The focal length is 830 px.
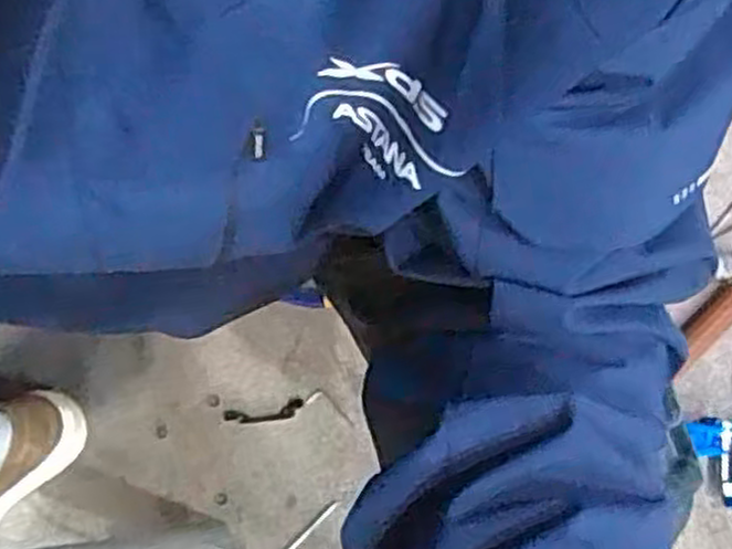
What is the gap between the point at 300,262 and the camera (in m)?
0.49

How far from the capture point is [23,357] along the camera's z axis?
3.313 ft

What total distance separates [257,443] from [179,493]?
0.322 ft

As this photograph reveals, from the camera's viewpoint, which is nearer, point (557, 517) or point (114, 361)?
point (557, 517)

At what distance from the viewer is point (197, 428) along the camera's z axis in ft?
3.19

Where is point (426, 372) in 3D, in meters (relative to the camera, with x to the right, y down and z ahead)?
(0.024, 0.038, 0.323)

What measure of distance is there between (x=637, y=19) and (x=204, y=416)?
0.83 meters

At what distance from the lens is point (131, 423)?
3.242ft

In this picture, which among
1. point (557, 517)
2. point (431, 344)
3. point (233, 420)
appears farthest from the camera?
point (233, 420)

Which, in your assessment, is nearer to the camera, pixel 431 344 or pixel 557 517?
pixel 557 517

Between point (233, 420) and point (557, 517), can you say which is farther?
point (233, 420)

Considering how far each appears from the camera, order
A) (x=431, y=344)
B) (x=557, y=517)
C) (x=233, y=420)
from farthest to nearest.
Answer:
1. (x=233, y=420)
2. (x=431, y=344)
3. (x=557, y=517)

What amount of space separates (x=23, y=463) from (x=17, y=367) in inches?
4.84

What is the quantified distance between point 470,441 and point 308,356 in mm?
710

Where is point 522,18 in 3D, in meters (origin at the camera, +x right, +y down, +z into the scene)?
(0.044, -0.071, 0.228)

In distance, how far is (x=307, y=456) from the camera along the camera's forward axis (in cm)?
93.7

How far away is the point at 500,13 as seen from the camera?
0.764ft

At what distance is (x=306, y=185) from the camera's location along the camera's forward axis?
328mm

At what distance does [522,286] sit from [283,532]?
701 mm

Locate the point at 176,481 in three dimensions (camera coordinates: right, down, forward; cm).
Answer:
(-19.8, 22.6, 96.7)

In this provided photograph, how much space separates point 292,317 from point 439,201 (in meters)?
0.70

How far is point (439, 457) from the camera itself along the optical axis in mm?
258

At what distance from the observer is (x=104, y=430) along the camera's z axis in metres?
0.99
